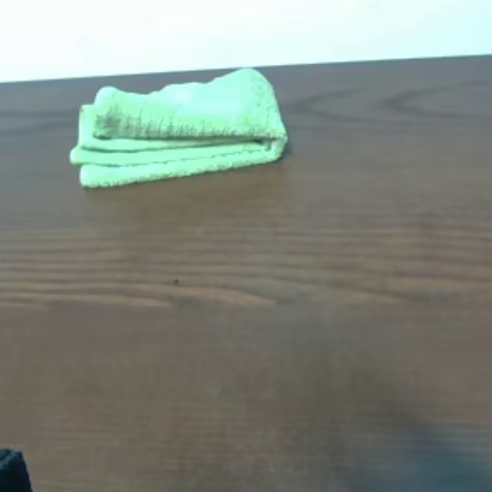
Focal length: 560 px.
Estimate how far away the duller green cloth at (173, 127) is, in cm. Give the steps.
True span ≈ 16.1 cm
Opposite edges: (79, 141), (280, 113)
Apparent span = sqrt((280 - 79)^2 + (141 - 113)^2) = 203 px
Depth = focal length * true span / apparent span = 560 * 16.1 / 203 = 44.4 cm
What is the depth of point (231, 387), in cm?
28.8
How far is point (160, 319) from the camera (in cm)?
32.7
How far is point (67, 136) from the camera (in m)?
0.507
